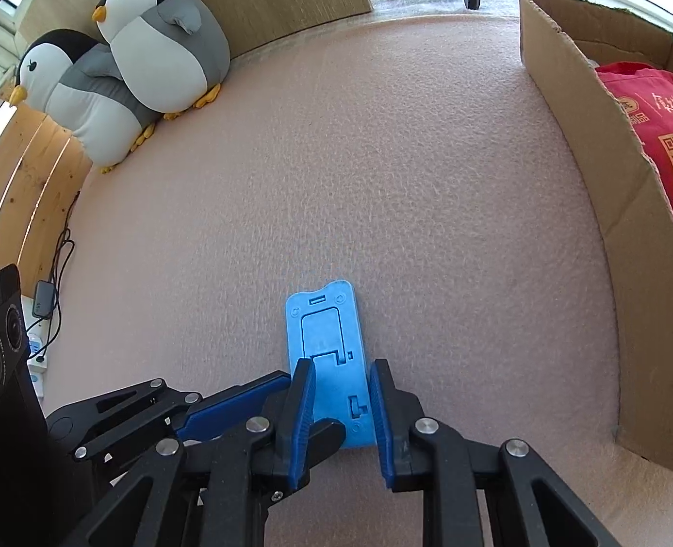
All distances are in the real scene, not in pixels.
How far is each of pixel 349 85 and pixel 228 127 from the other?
0.387 ft

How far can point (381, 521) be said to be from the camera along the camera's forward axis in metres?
0.11

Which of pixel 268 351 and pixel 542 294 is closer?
pixel 542 294

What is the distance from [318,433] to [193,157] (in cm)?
26.5

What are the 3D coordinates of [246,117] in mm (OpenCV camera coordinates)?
(-81, -142, 237)

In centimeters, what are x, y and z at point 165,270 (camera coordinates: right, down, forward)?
(-13.9, -0.4, 21.5)

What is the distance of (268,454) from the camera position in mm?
67

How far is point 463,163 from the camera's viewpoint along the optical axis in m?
0.15

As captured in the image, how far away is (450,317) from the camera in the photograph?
127mm

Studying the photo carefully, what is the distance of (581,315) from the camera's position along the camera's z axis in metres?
0.10

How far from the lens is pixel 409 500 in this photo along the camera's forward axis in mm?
106

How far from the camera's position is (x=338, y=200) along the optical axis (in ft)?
0.55

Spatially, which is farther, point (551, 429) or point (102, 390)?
point (102, 390)

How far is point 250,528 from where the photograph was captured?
41 mm

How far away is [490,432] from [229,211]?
0.21m

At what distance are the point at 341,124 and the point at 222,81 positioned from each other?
22.4cm

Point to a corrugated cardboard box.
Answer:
(607, 188)

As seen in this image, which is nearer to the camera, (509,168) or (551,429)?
(551,429)
